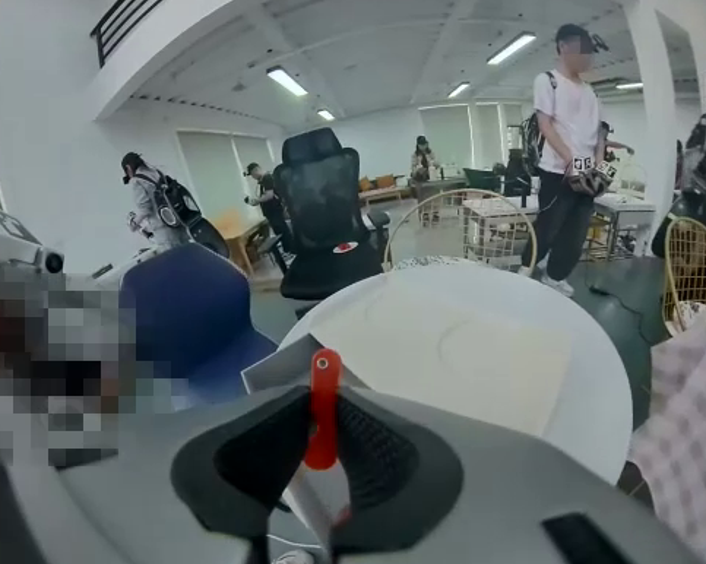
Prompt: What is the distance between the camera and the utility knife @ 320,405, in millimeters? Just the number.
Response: 97

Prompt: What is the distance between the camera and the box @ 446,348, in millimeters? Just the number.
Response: 198

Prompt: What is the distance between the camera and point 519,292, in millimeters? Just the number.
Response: 345

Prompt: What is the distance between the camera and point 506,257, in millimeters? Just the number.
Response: 1677

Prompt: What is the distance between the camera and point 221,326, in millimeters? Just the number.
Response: 677

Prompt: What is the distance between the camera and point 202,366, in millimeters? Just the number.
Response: 642

